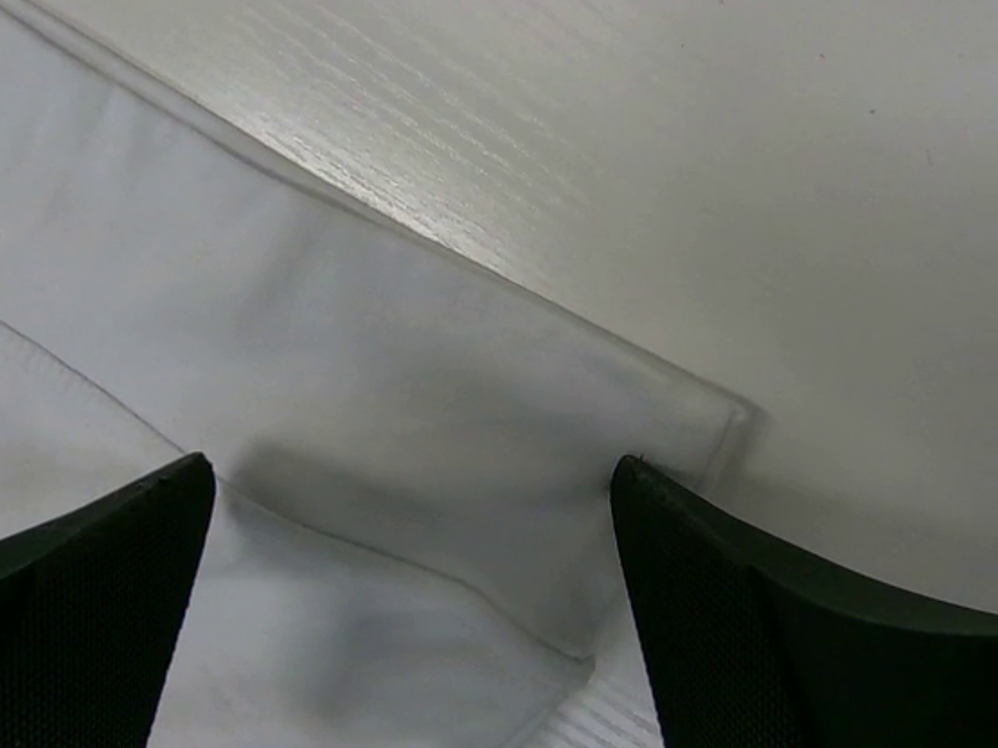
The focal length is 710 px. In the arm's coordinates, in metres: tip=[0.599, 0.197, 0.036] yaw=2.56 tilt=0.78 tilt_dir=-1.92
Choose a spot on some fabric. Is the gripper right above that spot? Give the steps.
Fabric: pixel (89, 295)
Spot straight below the gripper: (424, 457)
Offset right in the image ≈ -0.085 m
Offset up in the image ≈ 0.037 m
Image right, in the arm's axes = (cos(yaw), sin(yaw)) = (cos(2.56), sin(2.56)) = (-0.836, 0.549)
Image up, in the arm's axes = (-sin(yaw), cos(yaw)) = (-0.549, -0.836)
Move = offset right × image right + offset up × image up = -0.085 × (-0.836, 0.549) + 0.037 × (-0.549, -0.836) = (0.051, -0.078) m
Goal = tip + move = (0.599, 0.197) + (0.051, -0.078) = (0.650, 0.119) m
Distance to move = √(0.051² + (-0.078)²) = 0.093 m
Lined up (within 0.02 m)? 0.093 ≥ 0.02, so no
